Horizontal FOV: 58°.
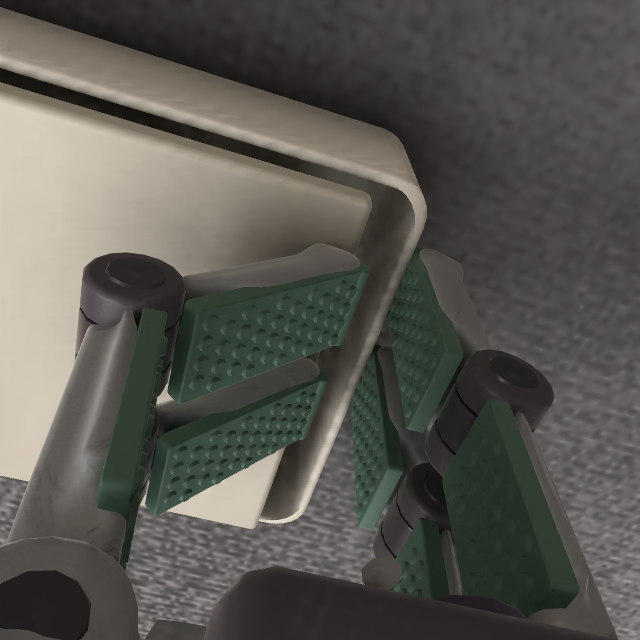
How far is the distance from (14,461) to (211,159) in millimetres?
107

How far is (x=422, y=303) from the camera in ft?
0.399

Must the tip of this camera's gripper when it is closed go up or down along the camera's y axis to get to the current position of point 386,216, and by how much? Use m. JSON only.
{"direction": "up", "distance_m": 0.037}

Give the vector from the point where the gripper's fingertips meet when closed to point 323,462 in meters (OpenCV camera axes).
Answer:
(0.001, 0.035, 0.035)

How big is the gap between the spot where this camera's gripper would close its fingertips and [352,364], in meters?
0.022

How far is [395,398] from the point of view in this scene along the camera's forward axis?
13.6 centimetres

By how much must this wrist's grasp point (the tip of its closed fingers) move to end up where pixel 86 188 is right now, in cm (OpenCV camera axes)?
(-4.9, -3.5, -1.6)

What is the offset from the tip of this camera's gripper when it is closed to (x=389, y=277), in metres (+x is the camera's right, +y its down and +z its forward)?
(0.017, -0.018, 0.004)

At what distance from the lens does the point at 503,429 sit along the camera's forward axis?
8.6 cm

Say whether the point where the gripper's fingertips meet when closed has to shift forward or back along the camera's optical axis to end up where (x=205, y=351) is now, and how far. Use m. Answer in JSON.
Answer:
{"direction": "back", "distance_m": 0.040}

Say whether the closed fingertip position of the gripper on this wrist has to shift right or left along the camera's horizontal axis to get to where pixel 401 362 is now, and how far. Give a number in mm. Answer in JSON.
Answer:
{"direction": "right", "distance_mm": 18}

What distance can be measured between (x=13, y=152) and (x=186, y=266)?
0.041 meters

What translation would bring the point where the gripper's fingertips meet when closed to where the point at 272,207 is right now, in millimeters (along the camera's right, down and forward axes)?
(-10, -31, -15)

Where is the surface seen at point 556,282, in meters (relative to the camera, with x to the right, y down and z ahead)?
(0.080, -0.013, 0.194)

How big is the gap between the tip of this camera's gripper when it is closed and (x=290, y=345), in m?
0.022

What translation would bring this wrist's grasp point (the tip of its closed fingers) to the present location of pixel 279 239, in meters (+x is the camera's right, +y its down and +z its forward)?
(-0.009, -0.025, -0.011)

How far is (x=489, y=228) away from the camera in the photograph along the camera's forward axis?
184mm

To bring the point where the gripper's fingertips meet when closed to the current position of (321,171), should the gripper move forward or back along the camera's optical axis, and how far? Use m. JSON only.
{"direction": "forward", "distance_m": 0.037}

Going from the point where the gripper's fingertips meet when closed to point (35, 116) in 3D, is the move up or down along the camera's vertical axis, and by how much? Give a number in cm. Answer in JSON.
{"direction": "up", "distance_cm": 4.7}

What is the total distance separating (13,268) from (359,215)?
79 mm
